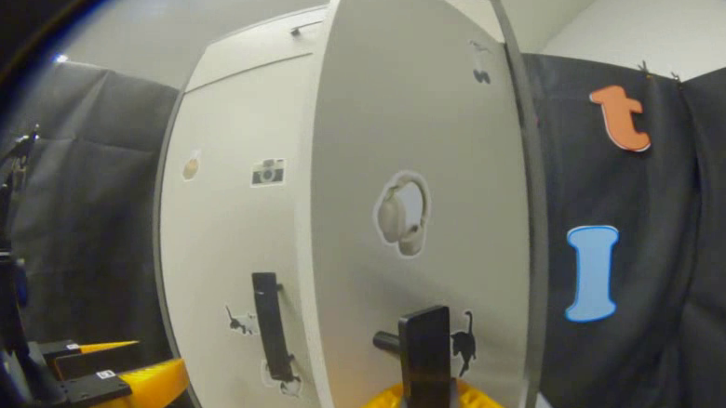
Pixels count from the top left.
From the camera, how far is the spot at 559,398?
26.1 inches
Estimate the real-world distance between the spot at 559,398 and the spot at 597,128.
43.6 inches
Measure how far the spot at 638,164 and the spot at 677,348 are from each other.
32.4 inches
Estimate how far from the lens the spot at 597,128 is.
29.5 inches
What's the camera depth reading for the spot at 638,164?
26.4 inches
